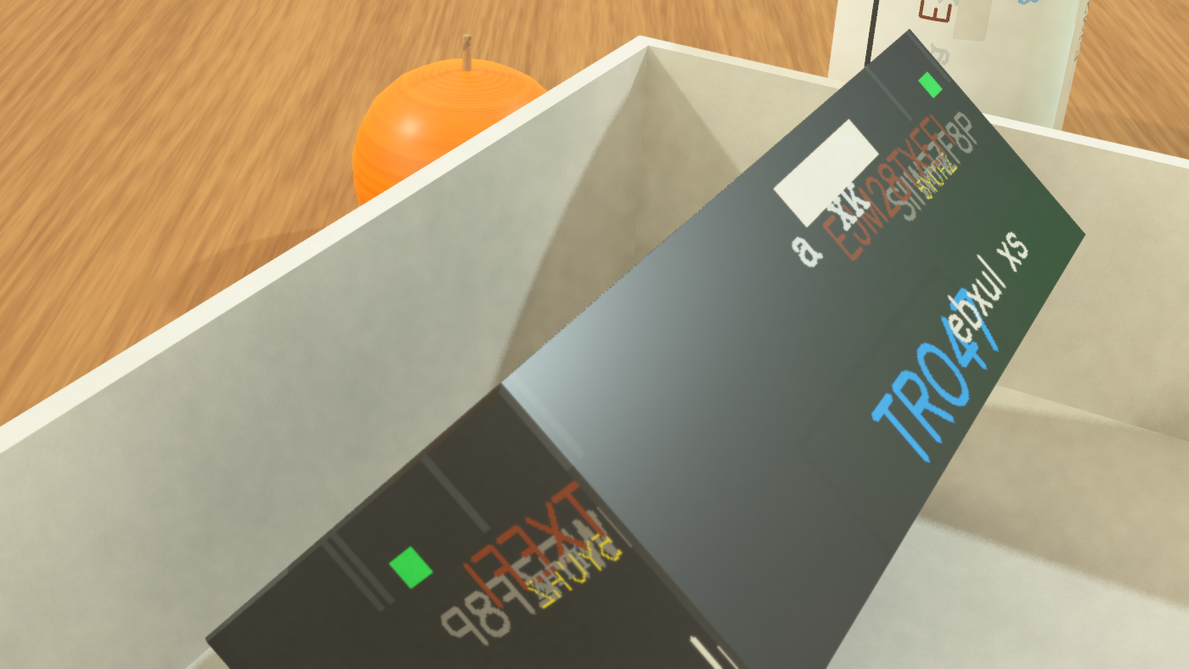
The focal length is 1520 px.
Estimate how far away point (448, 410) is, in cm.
37.0
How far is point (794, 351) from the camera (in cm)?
24.1
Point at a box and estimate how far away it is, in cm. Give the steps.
Location: (708, 420)
Edges: (557, 334), (834, 654)
Apparent span = √((834 − 557)² + (654 − 334)²) = 423 px
Real span ≈ 5.9 cm
Depth = focal length × real span ÷ apparent span = 1520 × 5.9 ÷ 423 = 21.2 cm
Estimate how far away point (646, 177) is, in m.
0.43
